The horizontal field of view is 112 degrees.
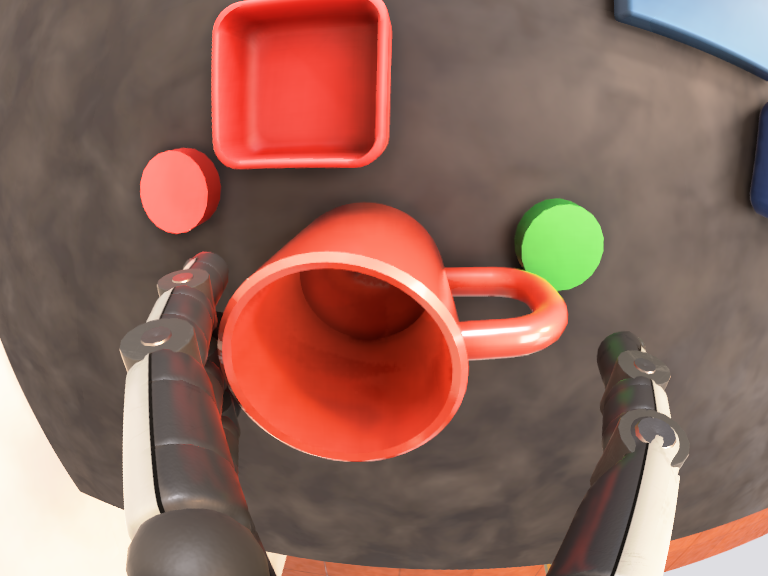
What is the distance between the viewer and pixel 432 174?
14.7 centimetres

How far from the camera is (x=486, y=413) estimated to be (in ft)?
0.63

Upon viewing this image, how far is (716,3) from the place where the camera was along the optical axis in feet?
0.30

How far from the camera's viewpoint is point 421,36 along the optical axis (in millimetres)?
126

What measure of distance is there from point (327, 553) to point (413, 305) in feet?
0.79

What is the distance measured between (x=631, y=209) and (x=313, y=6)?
150 millimetres

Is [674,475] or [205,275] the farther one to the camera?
[205,275]

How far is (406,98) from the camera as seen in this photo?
0.447ft

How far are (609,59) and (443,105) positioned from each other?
0.07 m

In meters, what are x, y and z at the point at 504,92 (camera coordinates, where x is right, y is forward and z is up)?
(0.046, 0.132, 0.075)

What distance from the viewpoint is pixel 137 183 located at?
15.6 cm

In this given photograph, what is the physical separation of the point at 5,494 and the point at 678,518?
683mm

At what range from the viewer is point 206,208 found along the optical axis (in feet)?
0.48

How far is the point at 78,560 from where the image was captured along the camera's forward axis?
12.91 inches

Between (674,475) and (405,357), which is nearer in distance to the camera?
(674,475)

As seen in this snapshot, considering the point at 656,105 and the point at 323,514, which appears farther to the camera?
the point at 323,514

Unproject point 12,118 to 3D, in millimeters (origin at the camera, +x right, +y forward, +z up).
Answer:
(-221, 142, 101)

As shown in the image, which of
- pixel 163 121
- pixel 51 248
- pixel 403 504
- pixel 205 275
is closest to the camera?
pixel 205 275

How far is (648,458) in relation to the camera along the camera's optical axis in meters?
0.07

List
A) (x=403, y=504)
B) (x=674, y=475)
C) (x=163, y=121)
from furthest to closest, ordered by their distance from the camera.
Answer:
(x=403, y=504) > (x=163, y=121) > (x=674, y=475)

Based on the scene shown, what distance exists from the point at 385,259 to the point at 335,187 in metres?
0.07

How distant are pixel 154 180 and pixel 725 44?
25.4 centimetres

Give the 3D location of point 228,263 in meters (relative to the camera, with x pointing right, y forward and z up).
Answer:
(-0.071, 0.169, 0.011)
